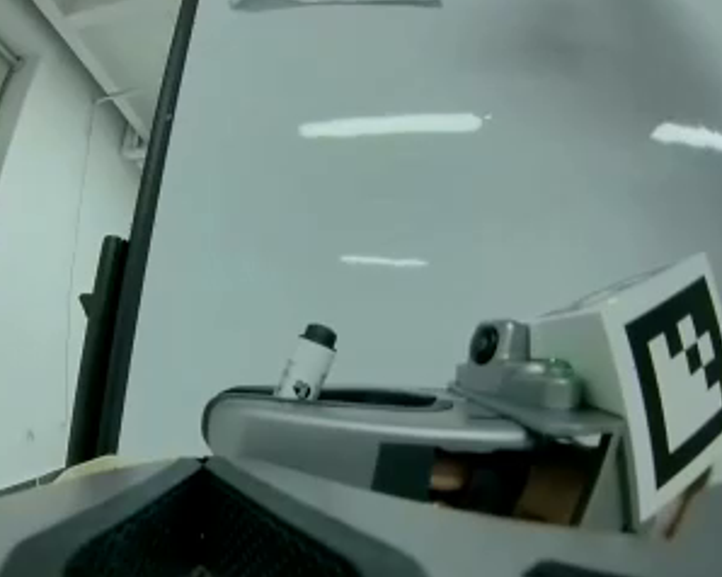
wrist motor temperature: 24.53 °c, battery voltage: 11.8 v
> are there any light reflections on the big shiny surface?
yes, there are bright streaks of light reflected on it.
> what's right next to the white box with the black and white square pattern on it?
a small grey device with a round lens is next to the box.
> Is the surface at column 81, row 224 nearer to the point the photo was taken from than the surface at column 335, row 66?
No.
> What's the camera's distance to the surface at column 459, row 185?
The surface at column 459, row 185 is at a depth of 25.9 cm.
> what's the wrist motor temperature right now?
24.53 °c
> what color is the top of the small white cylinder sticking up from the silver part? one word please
black
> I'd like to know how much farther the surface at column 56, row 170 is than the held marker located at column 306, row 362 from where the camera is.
The depth gap between the held marker located at column 306, row 362 and the farther surface at column 56, row 170 is 134.7 cm.
